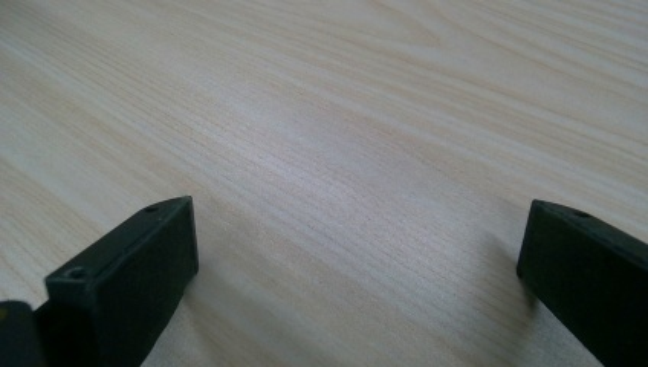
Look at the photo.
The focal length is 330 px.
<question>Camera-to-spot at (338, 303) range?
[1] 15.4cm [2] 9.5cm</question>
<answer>[2]</answer>
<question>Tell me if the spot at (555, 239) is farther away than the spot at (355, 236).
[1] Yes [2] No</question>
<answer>[2]</answer>
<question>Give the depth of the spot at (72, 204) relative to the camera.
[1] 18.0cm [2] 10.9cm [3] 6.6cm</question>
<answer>[2]</answer>
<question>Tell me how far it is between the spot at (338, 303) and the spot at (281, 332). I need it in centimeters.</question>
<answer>1.8cm</answer>
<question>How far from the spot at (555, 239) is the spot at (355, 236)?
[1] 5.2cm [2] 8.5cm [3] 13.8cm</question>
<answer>[1]</answer>
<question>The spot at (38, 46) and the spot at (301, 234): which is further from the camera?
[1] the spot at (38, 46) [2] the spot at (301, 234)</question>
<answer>[1]</answer>
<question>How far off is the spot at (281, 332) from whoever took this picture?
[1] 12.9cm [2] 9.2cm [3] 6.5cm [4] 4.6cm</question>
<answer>[2]</answer>
